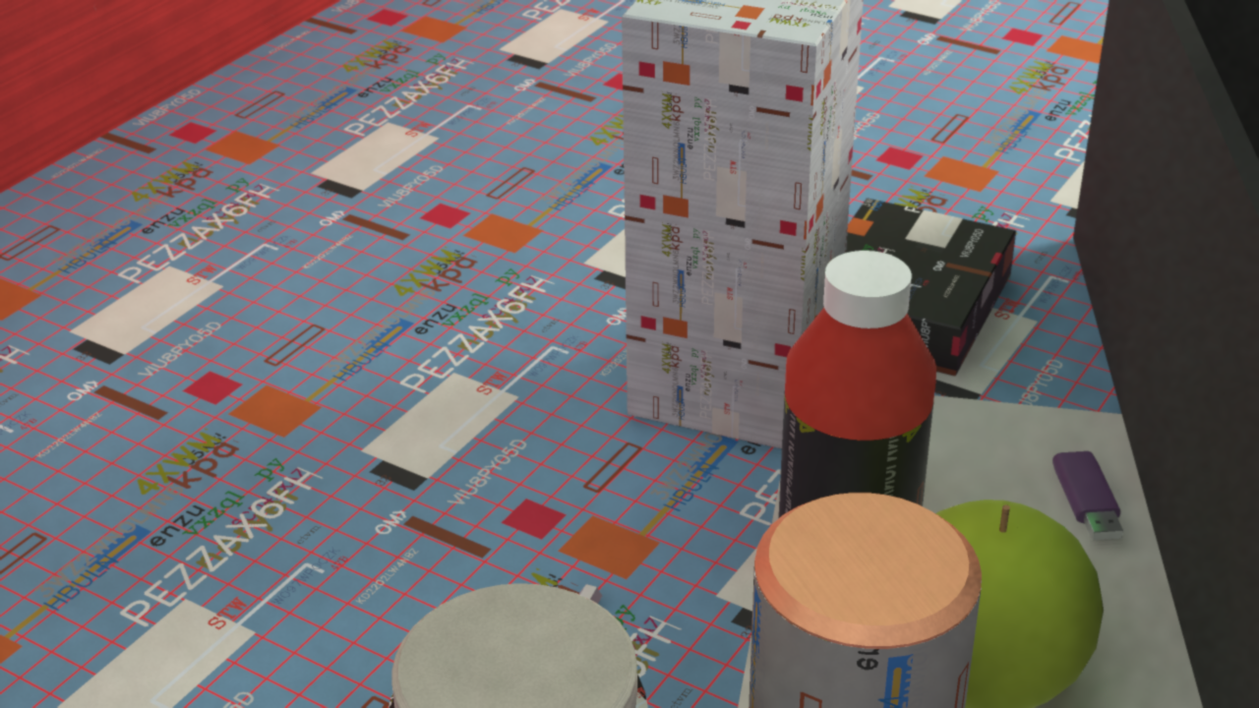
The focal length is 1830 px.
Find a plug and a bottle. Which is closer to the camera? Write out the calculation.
Plug: pixel (1089, 494), depth ≈ 73.2 cm
Bottle: pixel (858, 389), depth ≈ 64.1 cm
Compare the depths: 64.1 < 73.2
Answer: bottle
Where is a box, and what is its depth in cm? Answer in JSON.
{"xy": [731, 199], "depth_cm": 70.9}
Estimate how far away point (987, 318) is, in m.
0.849
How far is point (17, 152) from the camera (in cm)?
95.7
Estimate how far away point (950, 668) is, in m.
0.524
